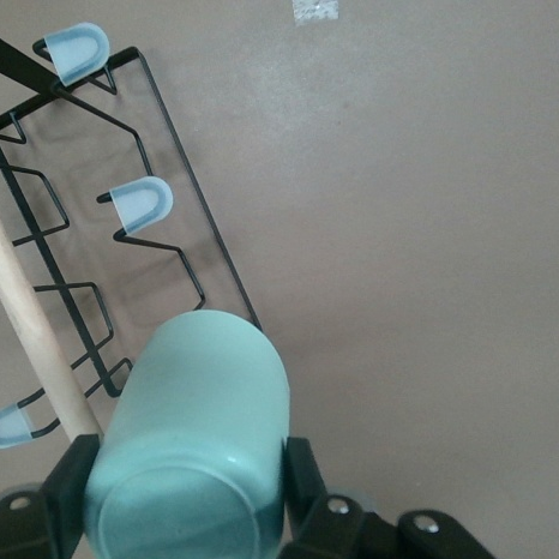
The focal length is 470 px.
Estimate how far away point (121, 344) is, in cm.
37.1
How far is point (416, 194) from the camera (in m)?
0.327
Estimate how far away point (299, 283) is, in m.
0.347
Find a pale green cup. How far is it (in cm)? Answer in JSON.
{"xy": [184, 492], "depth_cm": 12.4}
